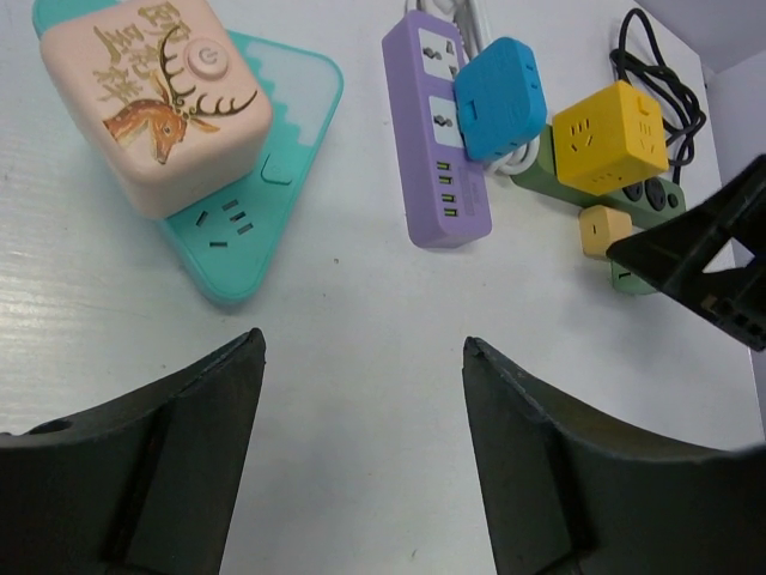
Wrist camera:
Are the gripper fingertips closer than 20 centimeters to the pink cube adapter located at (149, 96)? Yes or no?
Yes
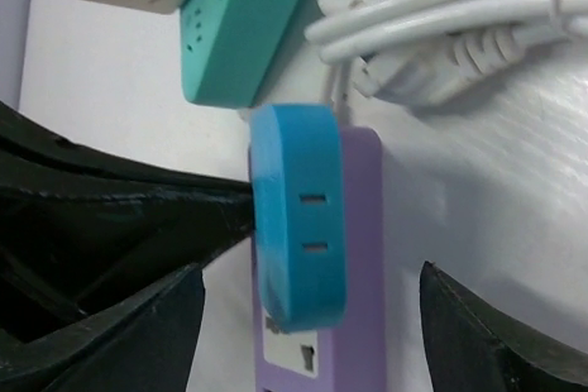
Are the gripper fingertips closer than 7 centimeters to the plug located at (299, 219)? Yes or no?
Yes
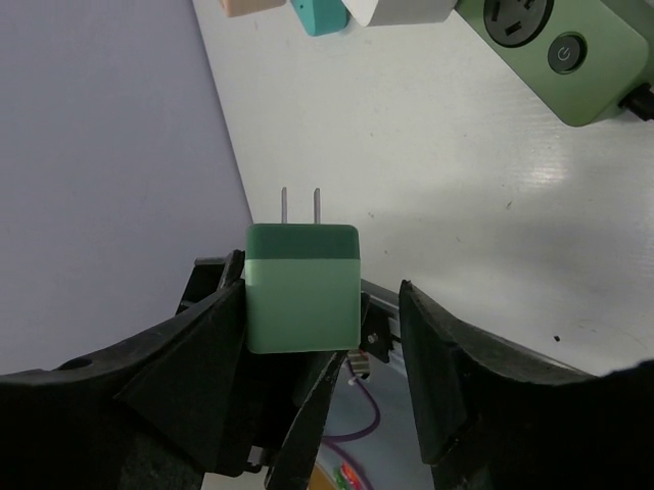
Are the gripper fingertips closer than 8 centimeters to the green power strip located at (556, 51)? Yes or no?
No
